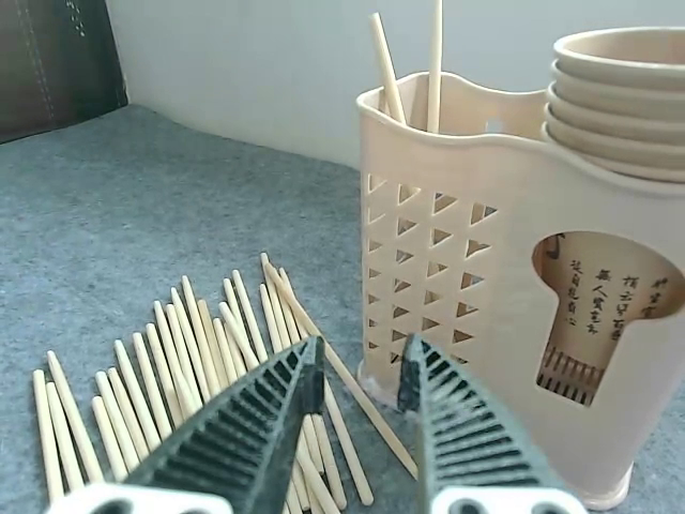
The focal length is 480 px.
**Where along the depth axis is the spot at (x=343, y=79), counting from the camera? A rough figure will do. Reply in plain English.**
506 millimetres from the camera.

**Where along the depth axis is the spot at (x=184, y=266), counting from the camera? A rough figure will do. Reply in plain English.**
373 millimetres from the camera.

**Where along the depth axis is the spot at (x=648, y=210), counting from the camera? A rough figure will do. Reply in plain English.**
145 millimetres from the camera.

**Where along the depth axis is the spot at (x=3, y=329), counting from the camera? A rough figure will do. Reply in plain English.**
309 millimetres from the camera.

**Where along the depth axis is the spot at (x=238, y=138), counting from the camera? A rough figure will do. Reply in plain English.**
624 millimetres from the camera.

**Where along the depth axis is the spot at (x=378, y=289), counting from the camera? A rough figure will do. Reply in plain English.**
232 millimetres from the camera.

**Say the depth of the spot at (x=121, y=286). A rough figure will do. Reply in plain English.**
About 350 millimetres.

